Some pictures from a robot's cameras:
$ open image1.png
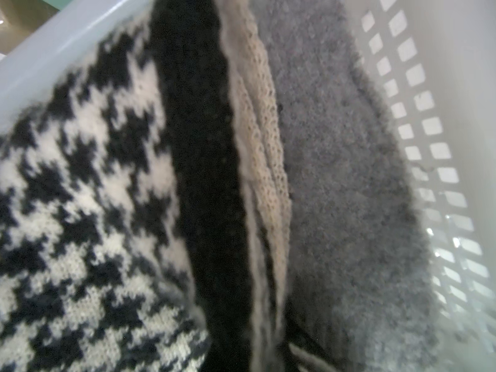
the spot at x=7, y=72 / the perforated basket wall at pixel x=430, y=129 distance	0.189 m
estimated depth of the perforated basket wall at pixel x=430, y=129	0.084 m
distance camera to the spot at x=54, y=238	0.101 m
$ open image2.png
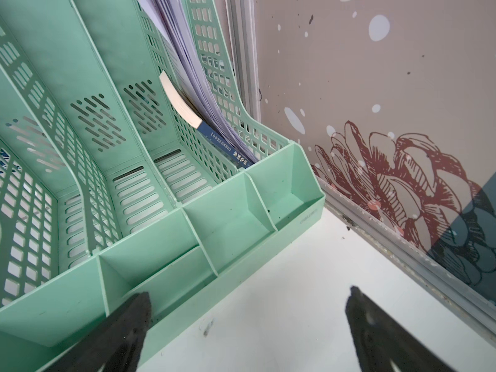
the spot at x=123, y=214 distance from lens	0.330 m
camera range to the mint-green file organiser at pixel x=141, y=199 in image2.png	0.350 m
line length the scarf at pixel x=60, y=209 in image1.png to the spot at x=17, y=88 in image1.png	0.058 m
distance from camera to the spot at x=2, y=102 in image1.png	0.101 m
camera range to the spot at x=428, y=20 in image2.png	0.199 m
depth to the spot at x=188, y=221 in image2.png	0.210 m
